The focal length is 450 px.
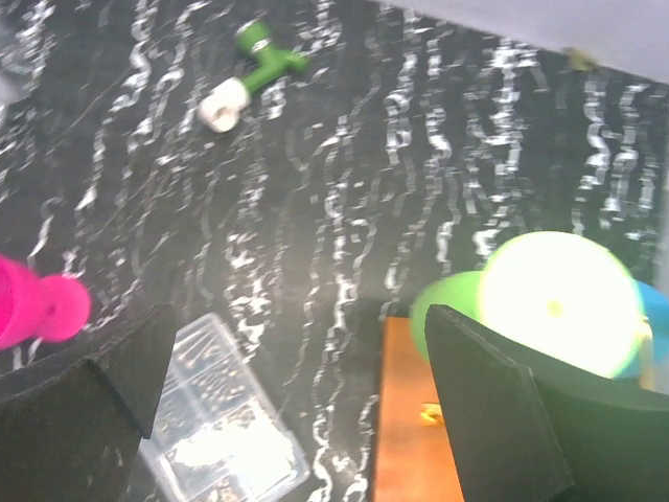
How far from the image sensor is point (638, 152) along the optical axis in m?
0.638

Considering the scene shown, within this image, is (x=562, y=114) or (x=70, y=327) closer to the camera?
(x=70, y=327)

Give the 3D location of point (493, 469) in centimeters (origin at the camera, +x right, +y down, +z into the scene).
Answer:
(3.4, 4.7, 9.9)

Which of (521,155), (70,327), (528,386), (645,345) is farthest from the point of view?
(521,155)

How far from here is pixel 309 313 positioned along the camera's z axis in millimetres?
531

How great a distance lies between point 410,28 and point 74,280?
52.8 cm

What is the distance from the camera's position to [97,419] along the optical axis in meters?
0.091

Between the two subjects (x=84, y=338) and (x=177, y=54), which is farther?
(x=177, y=54)

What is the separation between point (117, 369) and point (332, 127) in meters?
0.509

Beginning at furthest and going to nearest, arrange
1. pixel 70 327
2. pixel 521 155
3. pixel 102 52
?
pixel 521 155
pixel 102 52
pixel 70 327

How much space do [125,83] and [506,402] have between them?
582mm

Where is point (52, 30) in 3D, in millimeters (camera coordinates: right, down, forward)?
(-347, -271, 534)

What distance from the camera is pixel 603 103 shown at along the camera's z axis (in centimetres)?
64.2

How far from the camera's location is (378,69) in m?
0.596

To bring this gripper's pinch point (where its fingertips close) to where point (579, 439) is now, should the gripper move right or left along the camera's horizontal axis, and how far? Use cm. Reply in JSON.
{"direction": "right", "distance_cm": 4.8}

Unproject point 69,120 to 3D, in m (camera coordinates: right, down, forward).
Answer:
(-0.317, -0.156, 0.520)

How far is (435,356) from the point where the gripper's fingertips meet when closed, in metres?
0.045

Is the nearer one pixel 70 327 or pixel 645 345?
pixel 645 345

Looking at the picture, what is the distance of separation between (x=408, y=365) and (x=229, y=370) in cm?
20.0

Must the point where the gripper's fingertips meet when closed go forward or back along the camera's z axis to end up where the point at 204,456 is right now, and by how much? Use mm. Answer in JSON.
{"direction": "forward", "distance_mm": 306}

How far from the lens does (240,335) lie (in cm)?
51.4

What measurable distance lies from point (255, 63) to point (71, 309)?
36.7 cm

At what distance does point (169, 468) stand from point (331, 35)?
1.798 feet

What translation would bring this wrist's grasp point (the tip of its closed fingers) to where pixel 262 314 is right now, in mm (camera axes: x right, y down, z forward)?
(-72, 53, 373)

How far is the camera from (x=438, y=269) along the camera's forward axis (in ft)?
1.854

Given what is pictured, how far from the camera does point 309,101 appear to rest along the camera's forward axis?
57.4 centimetres

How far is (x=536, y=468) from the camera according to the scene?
8.1cm
